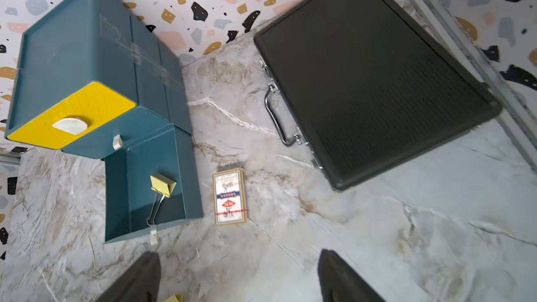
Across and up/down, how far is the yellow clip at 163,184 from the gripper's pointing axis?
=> To center the yellow clip at 163,184 on the tool axis, the gripper moves 16.0 centimeters left and 18.2 centimeters down.
